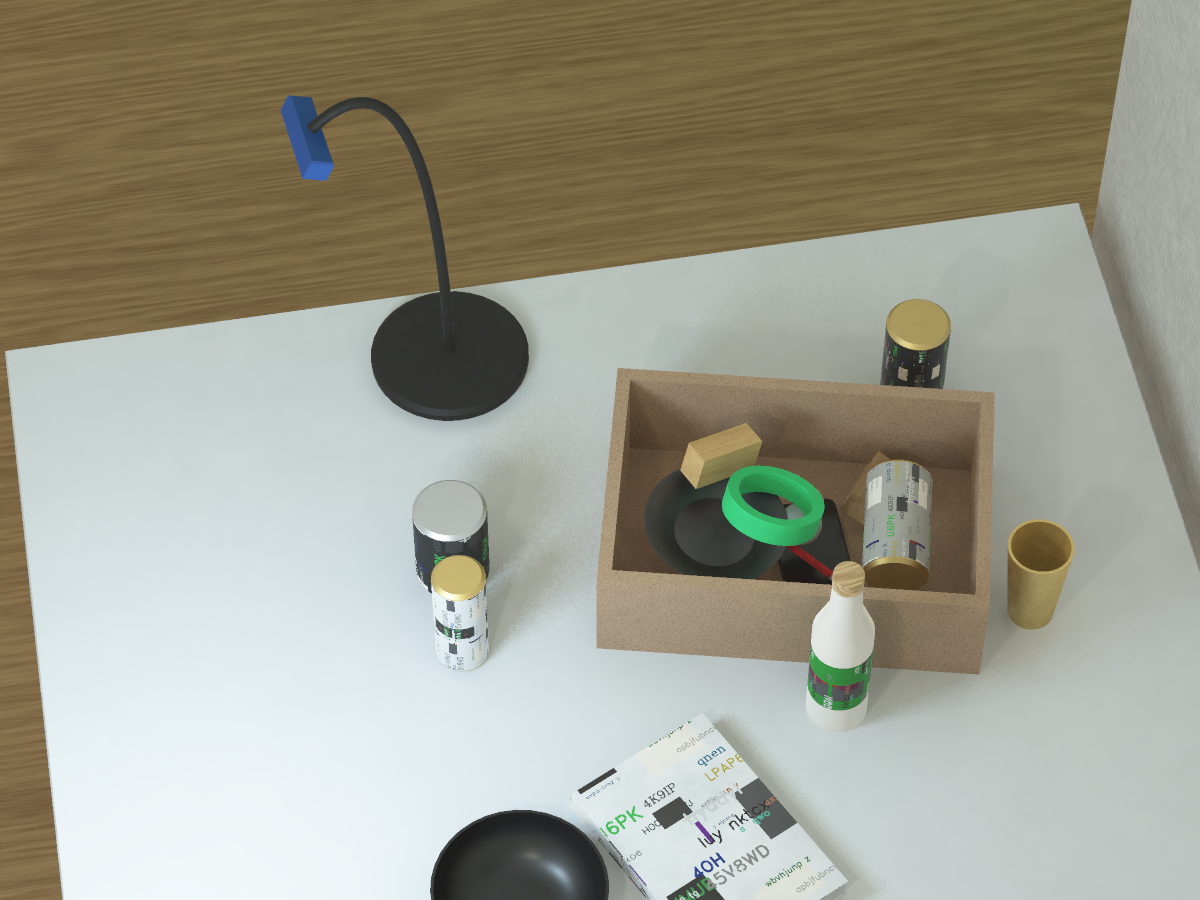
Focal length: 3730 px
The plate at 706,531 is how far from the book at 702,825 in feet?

1 foot

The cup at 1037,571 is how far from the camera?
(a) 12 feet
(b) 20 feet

(a) 12 feet

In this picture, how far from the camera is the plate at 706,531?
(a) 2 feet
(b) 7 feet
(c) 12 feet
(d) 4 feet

(c) 12 feet

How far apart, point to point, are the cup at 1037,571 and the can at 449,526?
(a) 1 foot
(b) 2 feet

(b) 2 feet

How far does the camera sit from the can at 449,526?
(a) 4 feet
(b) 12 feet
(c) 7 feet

(b) 12 feet

